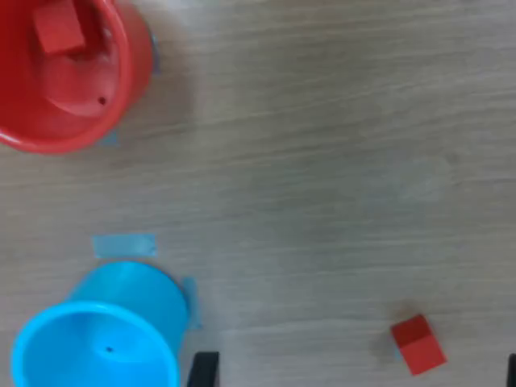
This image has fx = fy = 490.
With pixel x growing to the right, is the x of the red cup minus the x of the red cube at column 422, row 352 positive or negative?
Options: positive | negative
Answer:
negative
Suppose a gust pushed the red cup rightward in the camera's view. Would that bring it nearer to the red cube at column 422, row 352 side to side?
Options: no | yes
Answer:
yes
